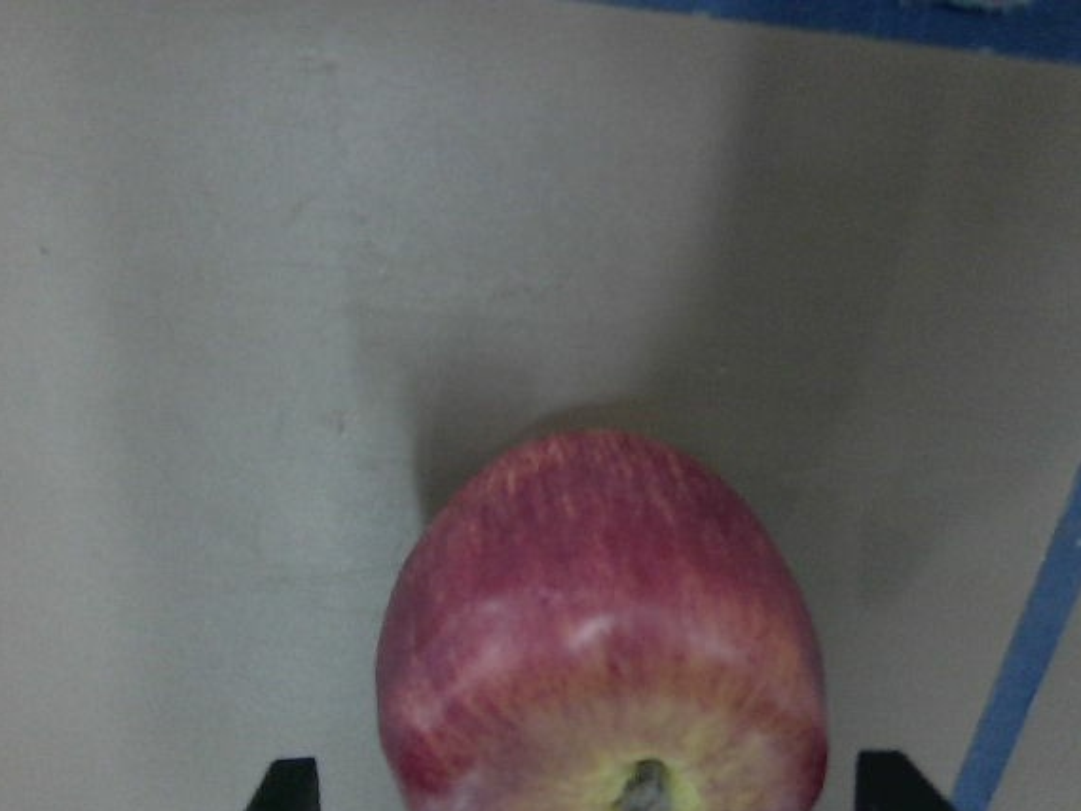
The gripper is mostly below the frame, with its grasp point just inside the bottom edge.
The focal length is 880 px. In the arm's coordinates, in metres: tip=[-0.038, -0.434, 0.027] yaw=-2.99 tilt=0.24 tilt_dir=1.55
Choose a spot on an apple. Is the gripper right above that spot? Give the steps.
Apple: pixel (604, 677)
Going straight down, the gripper lands at: (581, 773)
Offset right in the image: about 0.003 m
Offset up in the image: about 0.039 m
Image right, in the arm's axes = (cos(yaw), sin(yaw)) = (cos(-2.99), sin(-2.99)) = (-0.989, -0.151)
Image up, in the arm's axes = (-sin(yaw), cos(yaw)) = (0.151, -0.989)
Move = offset right * image right + offset up * image up = 0.003 * (-0.989, -0.151) + 0.039 * (0.151, -0.989) = (0.003, -0.039) m
Target = tip + move = (-0.038, -0.434) + (0.003, -0.039) = (-0.035, -0.473) m
Distance to move = sqrt(0.003^2 + (-0.039)^2) = 0.039 m
Lined up (within 0.02 m)? 0.039 >= 0.02, so no
